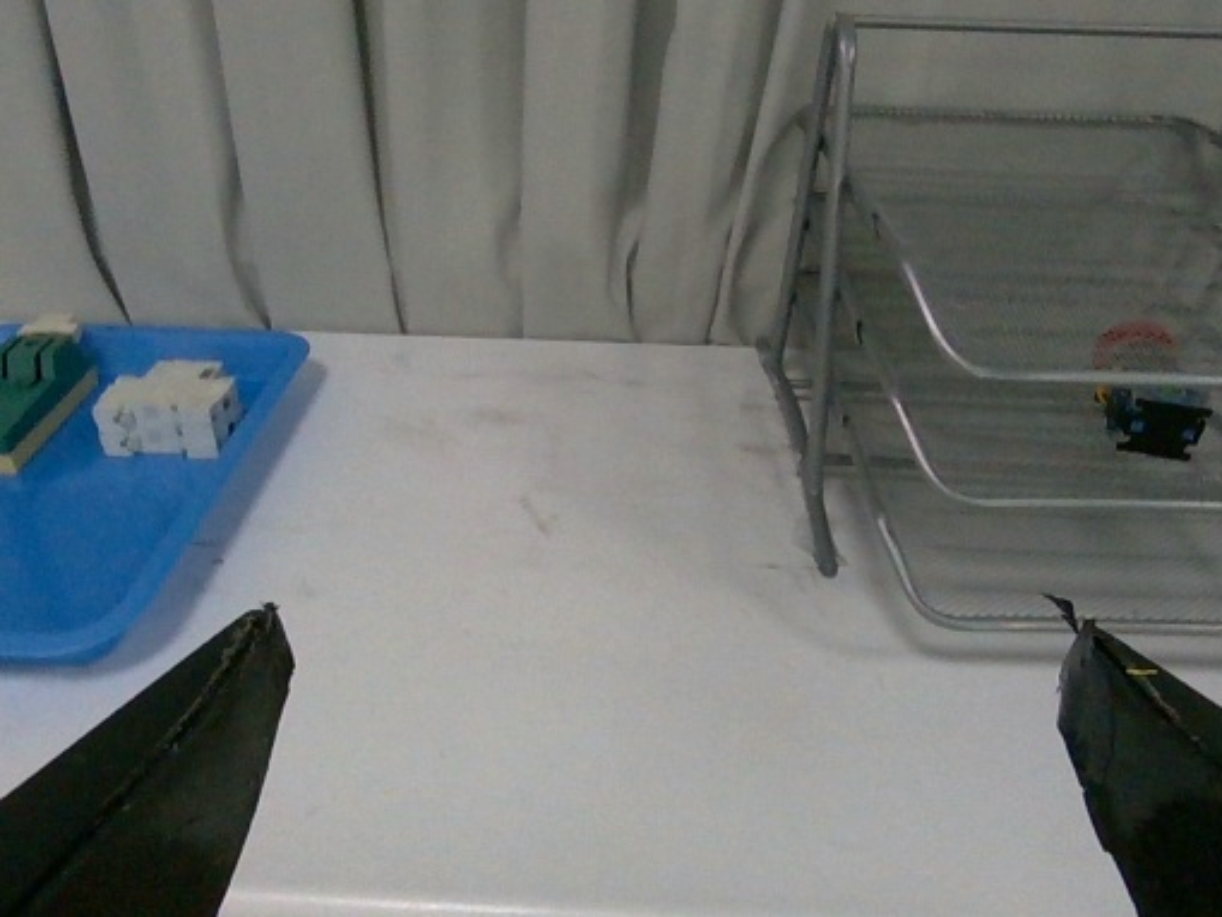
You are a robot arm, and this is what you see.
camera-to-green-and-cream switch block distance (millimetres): 615
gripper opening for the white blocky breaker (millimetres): 89
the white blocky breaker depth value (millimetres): 596
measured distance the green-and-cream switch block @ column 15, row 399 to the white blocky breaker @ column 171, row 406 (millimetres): 112
